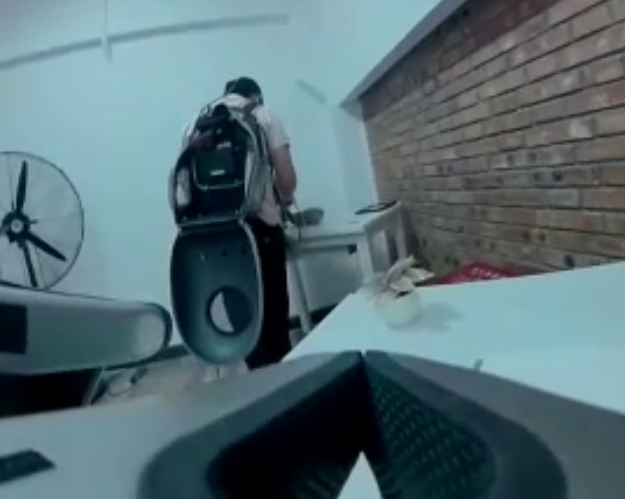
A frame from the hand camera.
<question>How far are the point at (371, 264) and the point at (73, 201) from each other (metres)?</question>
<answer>That's roughly 1.759 m.</answer>
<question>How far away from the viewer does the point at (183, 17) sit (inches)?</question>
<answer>78.2 in.</answer>
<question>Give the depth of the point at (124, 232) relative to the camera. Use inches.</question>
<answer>84.5 in.</answer>
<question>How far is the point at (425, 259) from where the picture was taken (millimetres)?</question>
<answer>1741 mm or so.</answer>
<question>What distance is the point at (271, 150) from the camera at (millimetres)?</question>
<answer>The point at (271, 150) sits about 1209 mm away.</answer>
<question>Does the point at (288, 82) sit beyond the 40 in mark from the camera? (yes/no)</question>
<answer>yes</answer>
